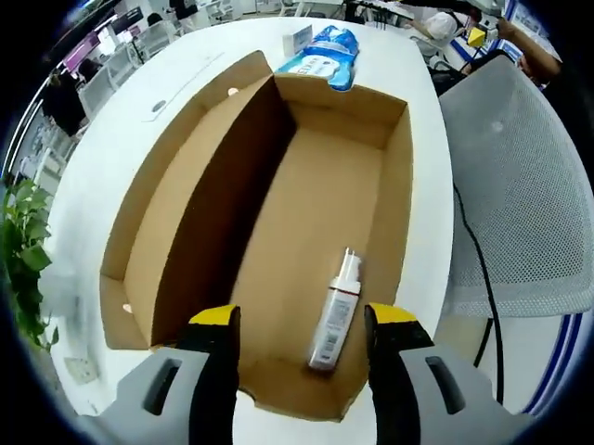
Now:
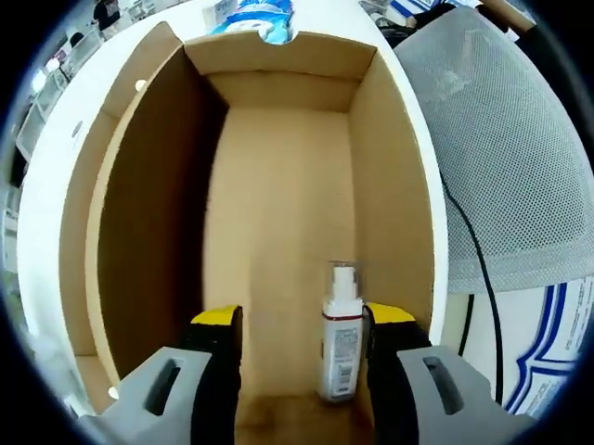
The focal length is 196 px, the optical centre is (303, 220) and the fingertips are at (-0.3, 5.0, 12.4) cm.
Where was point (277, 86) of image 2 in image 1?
[335, 119]
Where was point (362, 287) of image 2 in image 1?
[362, 277]
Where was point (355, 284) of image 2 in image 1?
[358, 270]
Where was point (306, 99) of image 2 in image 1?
[355, 133]
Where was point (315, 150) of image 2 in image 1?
[353, 174]
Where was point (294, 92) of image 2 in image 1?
[347, 126]
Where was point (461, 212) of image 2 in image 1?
[474, 240]
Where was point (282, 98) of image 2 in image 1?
[337, 130]
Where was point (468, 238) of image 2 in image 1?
[477, 264]
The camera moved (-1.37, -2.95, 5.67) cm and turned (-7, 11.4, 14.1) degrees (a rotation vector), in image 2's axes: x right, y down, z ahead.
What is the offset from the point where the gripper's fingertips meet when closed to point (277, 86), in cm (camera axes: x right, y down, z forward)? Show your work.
In image 1: (335, 119)
Lens distortion: too large to triangulate
Depth: about 14.5 cm
Right of the camera: about -2.3 cm
Down from the camera: about -12.0 cm
Offset = (right, down, depth) - fingertips = (-2.3, -12.0, 14.5) - (-0.3, 5.0, 12.4) = (-2.0, -17.0, 2.1) cm
Is that point where the fingertips would close? no
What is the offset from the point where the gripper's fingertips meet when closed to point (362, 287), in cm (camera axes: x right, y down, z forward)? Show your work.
In image 1: (362, 277)
Lens distortion: small
Corrected for the turn = (362, 277) rotated by (7, -11.4, -14.1) degrees = (329, 240)
Disparity in y = 240 - 287 = -47 px
Pixels from centre = 240 - 220 = 20 px
Depth = (focal length * move down - pixels from centre * move ahead) / disparity = (196 * (-2.95) - 20 * 5.67) / (-47) = (-578.2 - 113.4) / (-47) = -691.6 / (-47) = 14.7 cm
Right of the camera: about 4.7 cm
Down from the camera: about 5.5 cm
Offset = (right, down, depth) - fingertips = (4.7, 5.5, 14.7) - (-0.3, 5.0, 12.4) = (5.0, 0.5, 2.3) cm
Is that point where the fingertips would close? no
